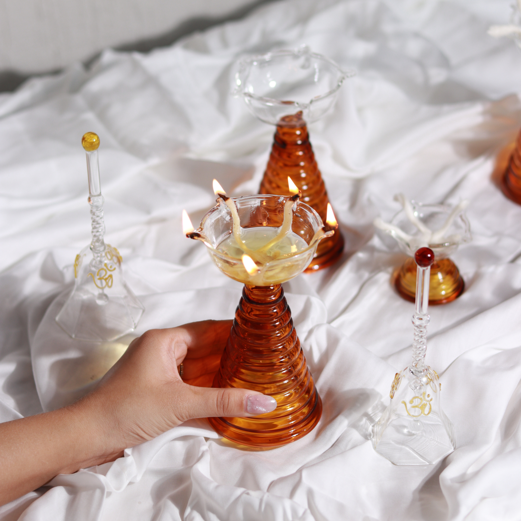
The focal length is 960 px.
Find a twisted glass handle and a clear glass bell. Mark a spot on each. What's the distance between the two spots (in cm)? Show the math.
Twisted glass handle: pixel (421, 316), depth ≈ 60.3 cm
Clear glass bell: pixel (416, 396), depth ≈ 63.7 cm
Offset in the image plane ≈ 5.5 cm
Depth offset = 63.7 - 60.3 = 3.4 cm
Total distance = √(offset in the image plane² + depth offset²) = √(5.5² + 3.4²) = 6.5 cm
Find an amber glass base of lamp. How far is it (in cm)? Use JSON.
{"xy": [268, 371], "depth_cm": 63.9}
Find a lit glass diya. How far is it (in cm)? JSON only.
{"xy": [264, 308], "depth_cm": 62.9}
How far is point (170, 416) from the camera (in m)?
0.625
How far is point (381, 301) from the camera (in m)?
0.782
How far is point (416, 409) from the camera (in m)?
0.644
